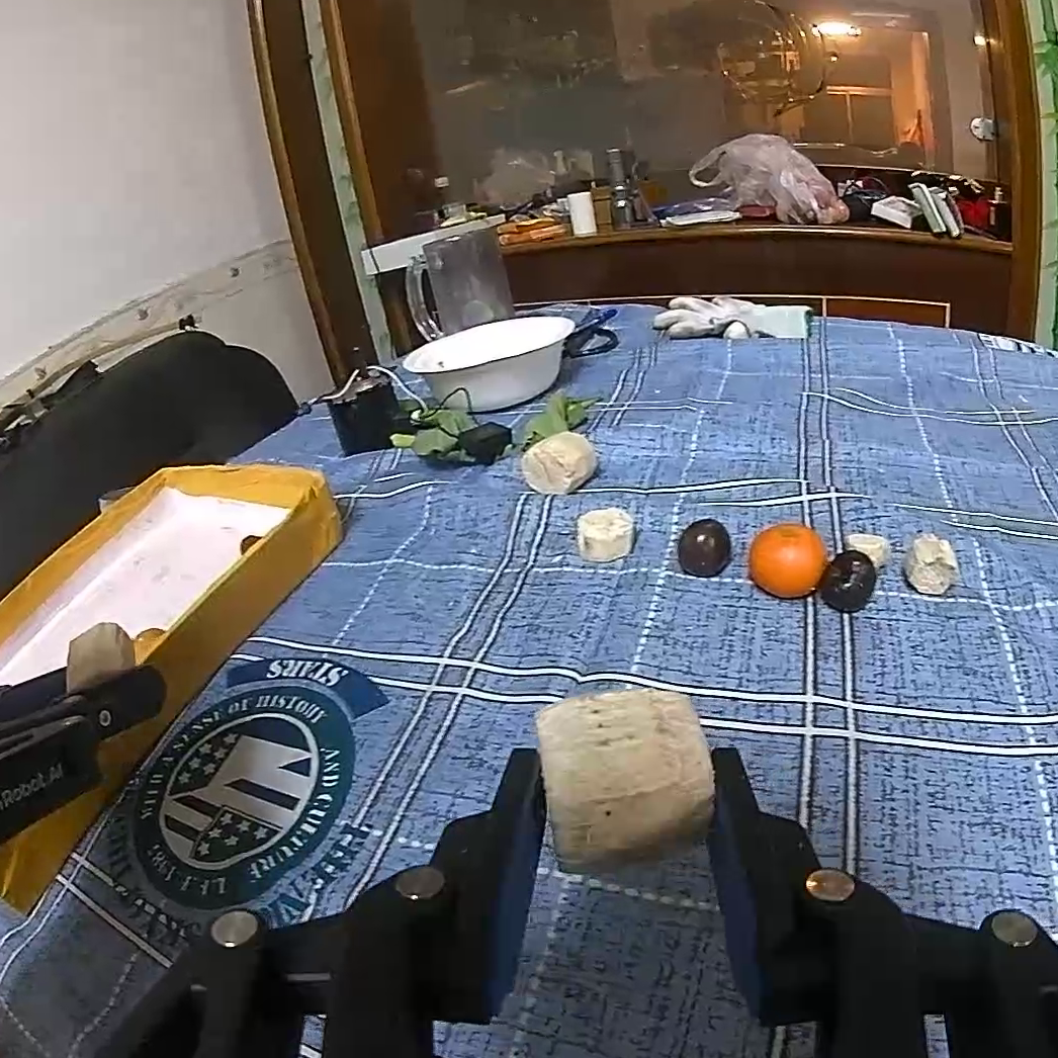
Input: What's the minimum gripper opening that fits around the orange?
A: 1.8 cm B: 0.9 cm C: 6.9 cm D: 3.5 cm
Output: D
Input: Which is further into the scene, the yellow box at <264, 577> or the white bowl?
A: the white bowl B: the yellow box
Output: A
